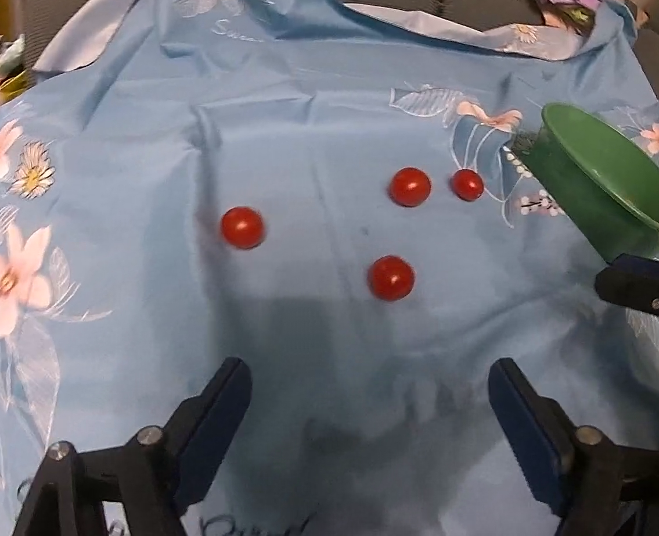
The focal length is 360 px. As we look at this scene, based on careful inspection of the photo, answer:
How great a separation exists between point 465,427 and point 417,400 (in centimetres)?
2.9

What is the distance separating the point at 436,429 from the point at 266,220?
17.4 centimetres

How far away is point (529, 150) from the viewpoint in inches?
12.20

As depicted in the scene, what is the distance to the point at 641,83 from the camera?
513 millimetres

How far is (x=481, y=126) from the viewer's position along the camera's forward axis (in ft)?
1.045

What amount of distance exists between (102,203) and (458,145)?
329 millimetres

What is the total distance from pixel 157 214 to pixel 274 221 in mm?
83

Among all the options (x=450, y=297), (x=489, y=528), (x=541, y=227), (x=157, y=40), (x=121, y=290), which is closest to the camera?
(x=489, y=528)

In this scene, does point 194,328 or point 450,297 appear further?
point 450,297

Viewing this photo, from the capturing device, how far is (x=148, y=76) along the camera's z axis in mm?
353

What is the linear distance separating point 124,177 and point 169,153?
0.138 ft

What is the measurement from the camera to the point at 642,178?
304 mm

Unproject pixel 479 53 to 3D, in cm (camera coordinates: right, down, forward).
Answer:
(28.1, -42.5, 56.2)

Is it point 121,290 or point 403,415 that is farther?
point 121,290

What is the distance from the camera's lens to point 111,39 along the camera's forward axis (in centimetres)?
39.2

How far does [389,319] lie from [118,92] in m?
0.387

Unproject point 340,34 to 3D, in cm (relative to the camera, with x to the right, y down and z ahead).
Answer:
(0.6, -39.3, 51.0)

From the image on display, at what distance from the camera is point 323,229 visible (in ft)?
0.820

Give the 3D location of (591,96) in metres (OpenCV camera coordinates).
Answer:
(0.573, -0.393, 0.571)

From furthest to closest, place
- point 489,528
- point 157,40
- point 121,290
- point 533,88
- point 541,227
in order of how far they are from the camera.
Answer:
point 533,88 → point 157,40 → point 541,227 → point 121,290 → point 489,528

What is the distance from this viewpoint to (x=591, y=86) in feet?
1.858

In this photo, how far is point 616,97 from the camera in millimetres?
552
